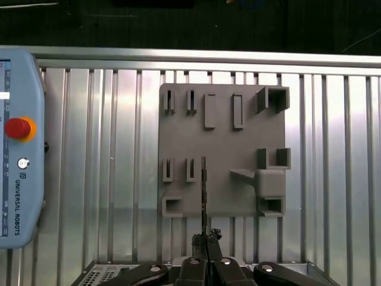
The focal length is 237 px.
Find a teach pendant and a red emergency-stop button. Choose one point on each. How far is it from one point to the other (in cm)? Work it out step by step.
Teach pendant: pixel (21, 197), depth ≈ 33.7 cm
Red emergency-stop button: pixel (18, 127), depth ≈ 32.2 cm
Difference across the image ≈ 10.0 cm
Depth difference = 33.7 - 32.2 = 1.5 cm
Straight-line distance = √(difference across the image² + depth difference²) = √(10.0² + 1.5²) = 10.1 cm
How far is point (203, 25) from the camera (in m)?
1.235
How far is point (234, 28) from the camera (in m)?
1.244
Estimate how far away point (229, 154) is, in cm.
38.5
